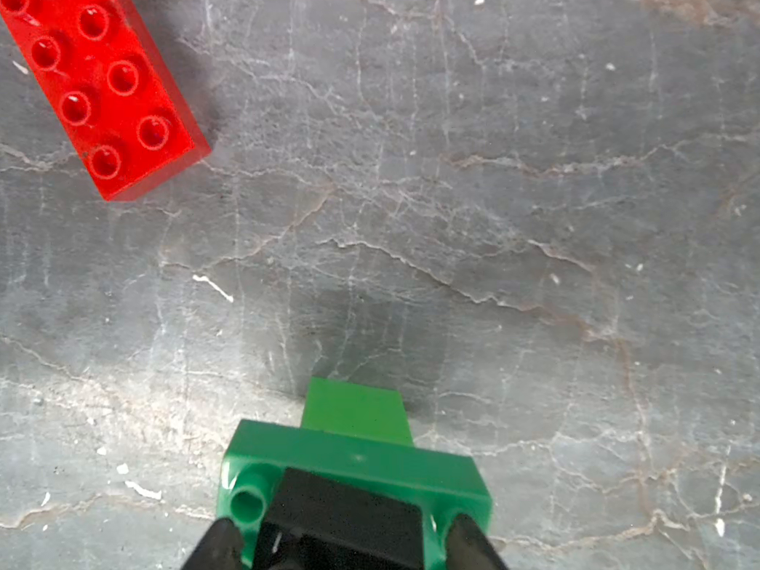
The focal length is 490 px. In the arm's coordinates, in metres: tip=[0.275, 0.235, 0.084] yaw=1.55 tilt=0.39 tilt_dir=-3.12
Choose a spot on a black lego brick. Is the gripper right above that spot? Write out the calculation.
Black lego brick: pixel (340, 566)
Spot straight below the gripper: (345, 539)
Error right in the image ≈ -0.001 m
Error up in the image ≈ -0.001 m
Image right, in the arm's axes = (cos(yaw), sin(yaw)) = (cos(1.55), sin(1.55)) = (0.021, 1.000)
Image up, in the arm's axes = (-sin(yaw), cos(yaw)) = (-1.000, 0.021)
Move = error right · image right + error up · image up = -0.001 · (0.021, 1.000) + (-0.001) · (-1.000, 0.021) = (0.001, -0.001) m
Goal = tip + move = (0.275, 0.235) + (0.001, -0.001) = (0.276, 0.234) m
Length of the move = √(0.001² + (-0.001)²) = 0.001 m
Lined up (within 0.02 m)? 0.001 < 0.02, so yes
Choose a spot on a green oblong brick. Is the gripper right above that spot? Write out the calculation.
Green oblong brick: pixel (354, 454)
Spot straight below the gripper: (345, 539)
Error right in the image ≈ 0.001 m
Error up in the image ≈ 0.006 m
Image right, in the arm's axes = (cos(yaw), sin(yaw)) = (cos(1.55), sin(1.55)) = (0.021, 1.000)
Image up, in the arm's axes = (-sin(yaw), cos(yaw)) = (-1.000, 0.021)
Move = error right · image right + error up · image up = 0.001 · (0.021, 1.000) + 0.006 · (-1.000, 0.021) = (-0.006, 0.001) m
Goal = tip + move = (0.275, 0.235) + (-0.006, 0.001) = (0.269, 0.236) m
Length of the move = √((-0.006)² + 0.001²) = 0.006 m
Lined up (within 0.02 m)? 0.006 < 0.02, so yes
